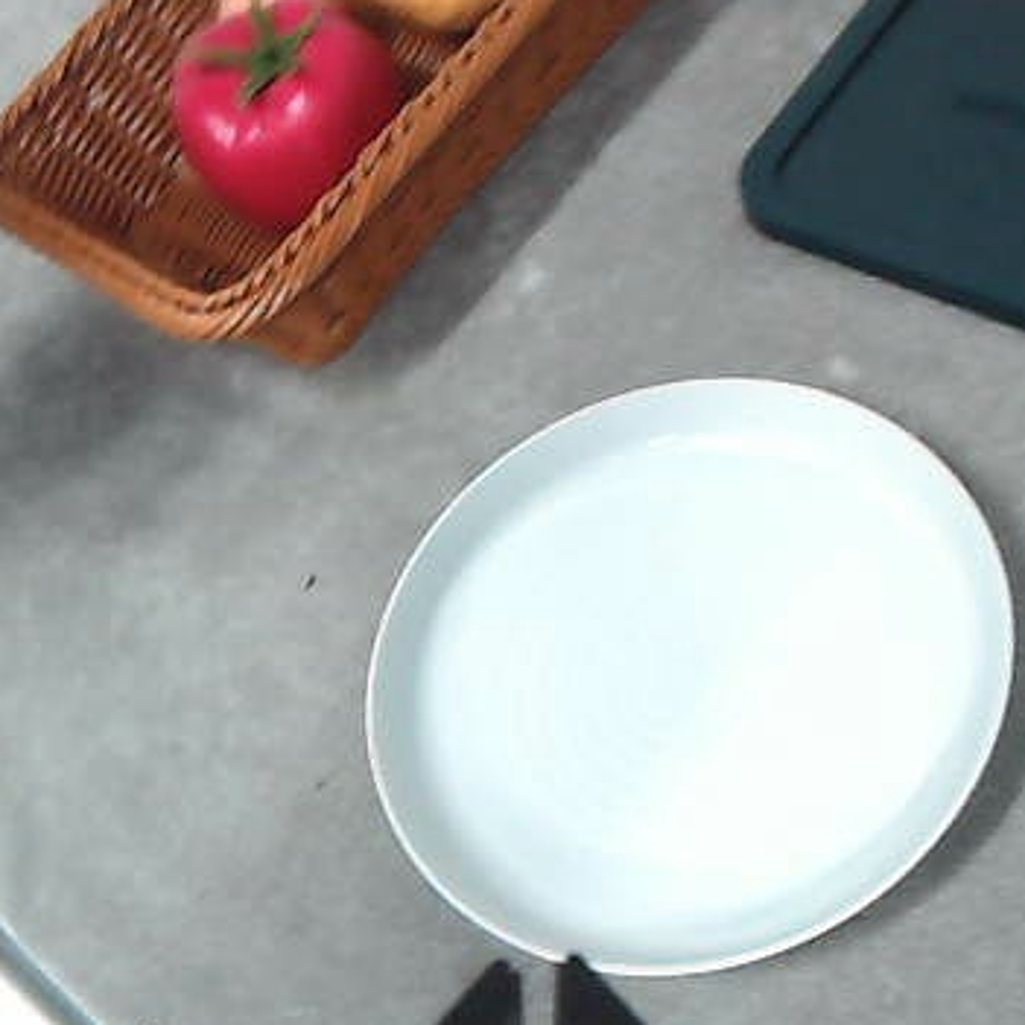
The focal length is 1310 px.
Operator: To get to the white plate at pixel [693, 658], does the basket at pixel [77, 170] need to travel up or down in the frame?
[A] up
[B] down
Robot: [B] down
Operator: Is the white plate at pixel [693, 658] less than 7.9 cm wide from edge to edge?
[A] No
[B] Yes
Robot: [A] No
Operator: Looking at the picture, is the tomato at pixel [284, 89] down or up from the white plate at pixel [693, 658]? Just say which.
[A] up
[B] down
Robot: [A] up
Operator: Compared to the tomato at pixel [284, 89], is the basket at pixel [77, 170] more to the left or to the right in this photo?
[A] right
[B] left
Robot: [B] left
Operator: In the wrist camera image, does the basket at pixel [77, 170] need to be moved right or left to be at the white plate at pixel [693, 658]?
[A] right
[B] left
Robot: [A] right
